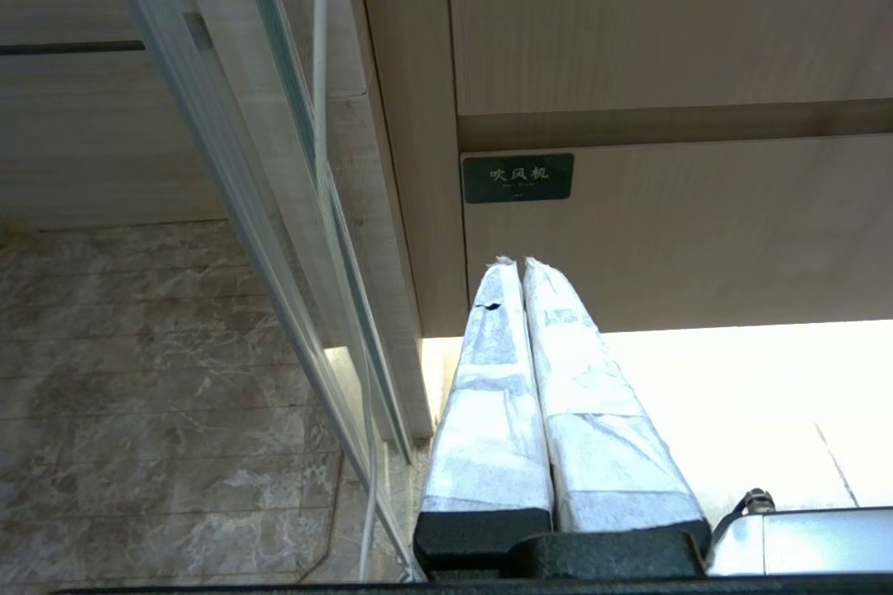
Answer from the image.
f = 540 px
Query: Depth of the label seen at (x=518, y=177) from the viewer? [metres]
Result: About 0.491 metres.
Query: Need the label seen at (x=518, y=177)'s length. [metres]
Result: About 0.101 metres.
